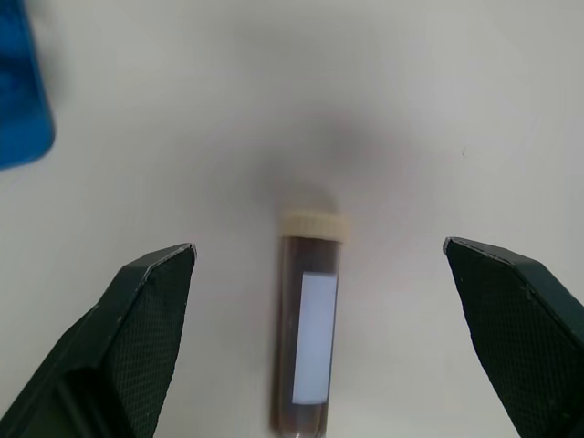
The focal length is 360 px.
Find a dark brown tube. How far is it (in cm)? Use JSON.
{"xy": [310, 328], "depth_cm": 15.8}
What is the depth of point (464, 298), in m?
0.09
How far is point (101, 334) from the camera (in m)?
0.06
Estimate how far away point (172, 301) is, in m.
0.08
